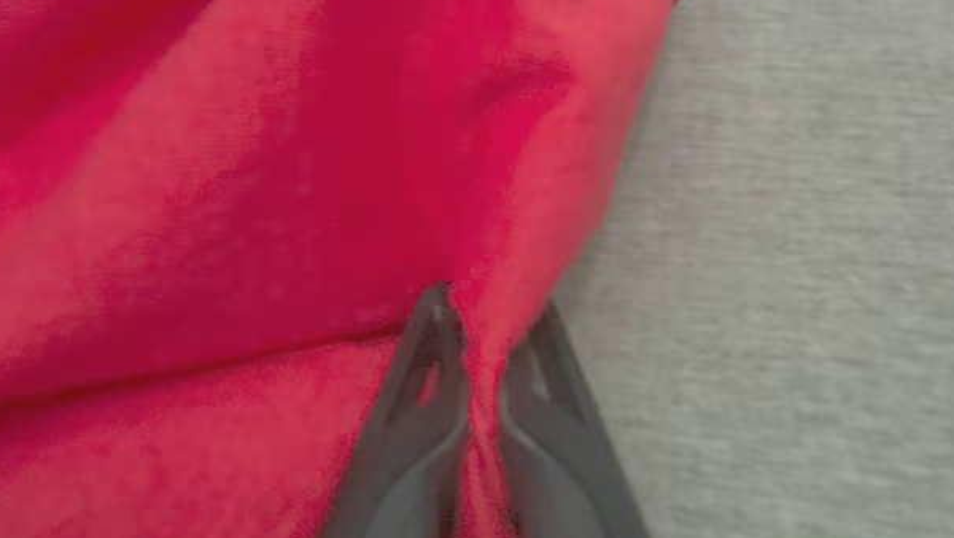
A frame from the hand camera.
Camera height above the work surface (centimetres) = 9
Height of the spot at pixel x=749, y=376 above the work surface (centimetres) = 0
